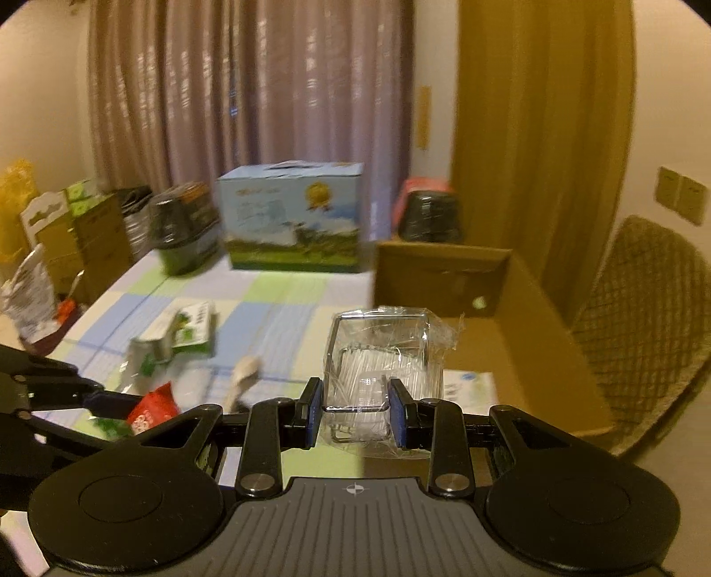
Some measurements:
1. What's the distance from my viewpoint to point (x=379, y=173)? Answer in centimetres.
Approximately 146cm.
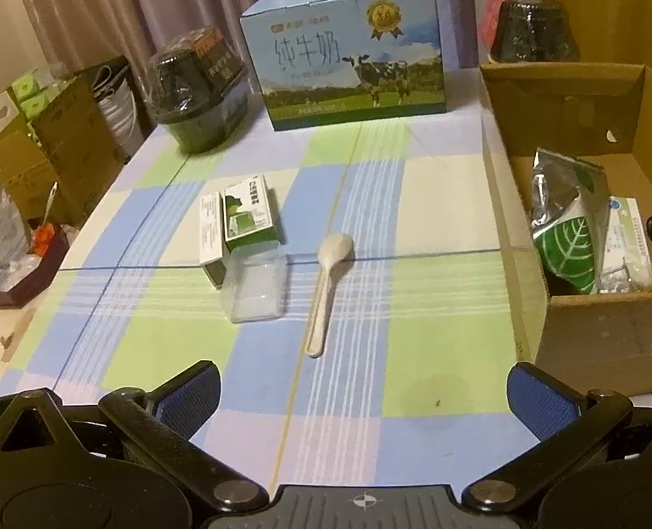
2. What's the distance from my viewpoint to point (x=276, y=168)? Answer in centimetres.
Approximately 62cm.
